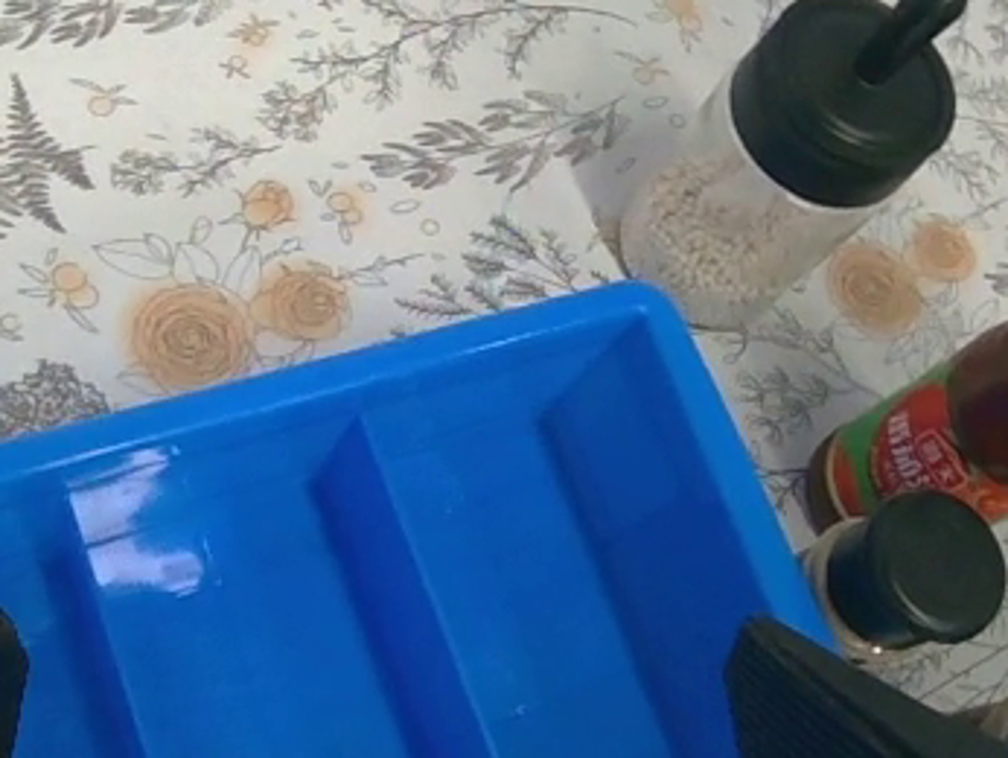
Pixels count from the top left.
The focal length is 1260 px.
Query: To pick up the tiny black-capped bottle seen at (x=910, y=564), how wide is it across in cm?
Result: 4.8 cm
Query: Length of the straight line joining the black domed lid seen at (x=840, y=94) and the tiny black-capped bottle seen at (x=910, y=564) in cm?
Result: 13.8 cm
